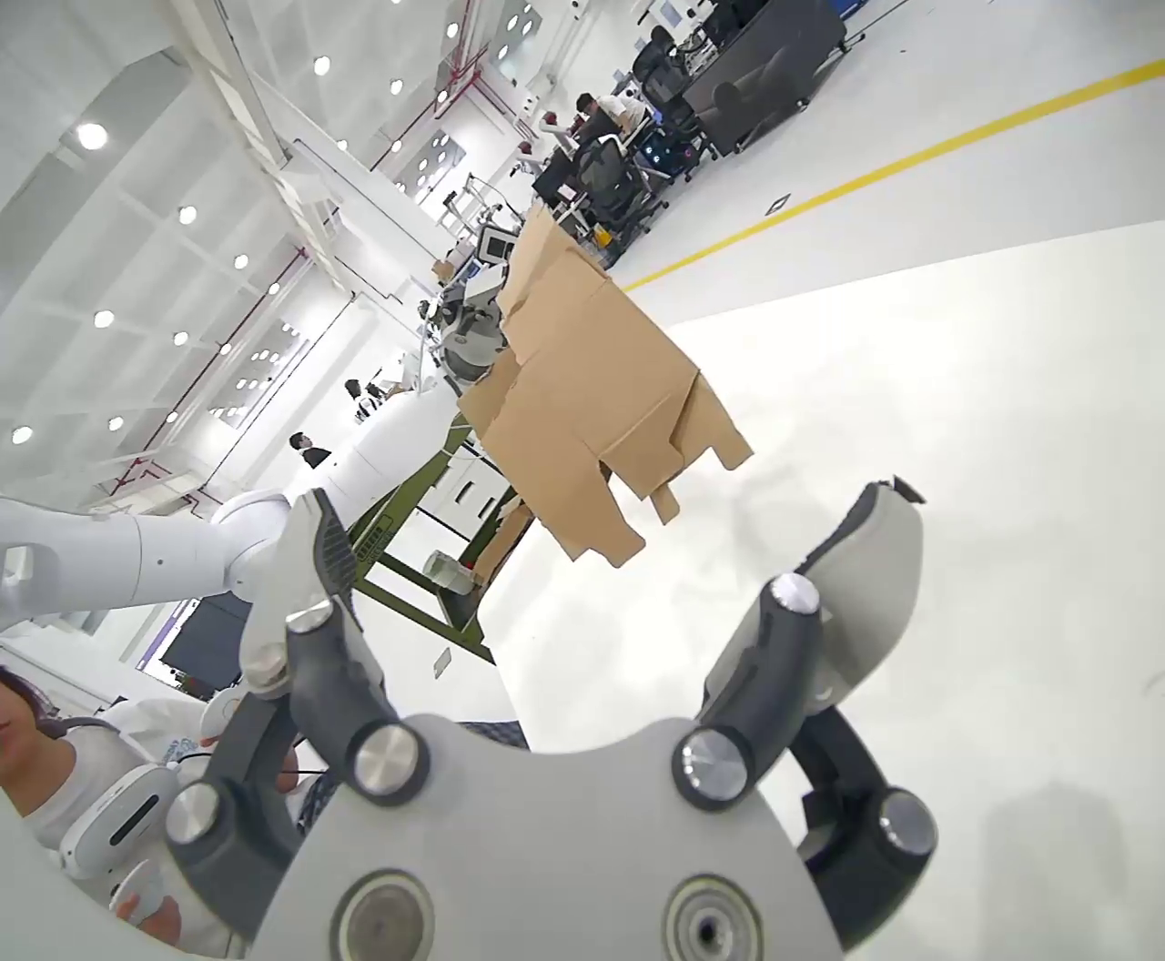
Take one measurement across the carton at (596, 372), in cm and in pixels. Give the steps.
Actual size ≈ 14.3 cm
Edge pixels: (494, 460), (653, 325)
Size in the image = √((653 − 494)² + (460 − 325)²) = 209 px
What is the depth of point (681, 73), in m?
2.745
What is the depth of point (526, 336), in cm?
28.6
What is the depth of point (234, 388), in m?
5.759
